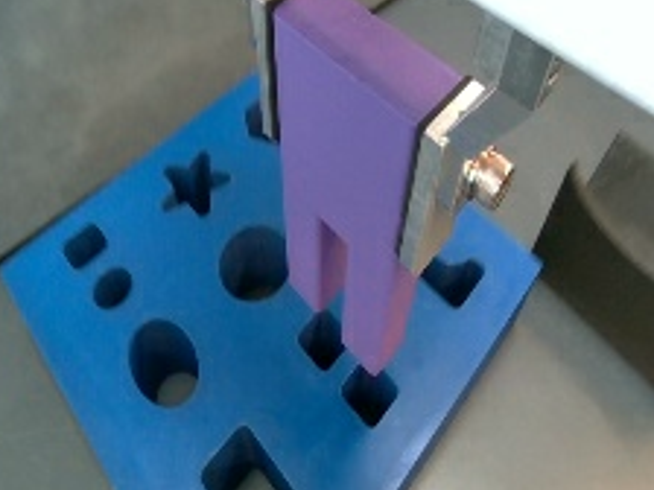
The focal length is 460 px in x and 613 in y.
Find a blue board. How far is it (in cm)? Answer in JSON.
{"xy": [176, 266], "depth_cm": 26.9}
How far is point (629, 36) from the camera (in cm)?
6.3
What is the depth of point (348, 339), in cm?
19.5
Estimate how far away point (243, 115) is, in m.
0.331
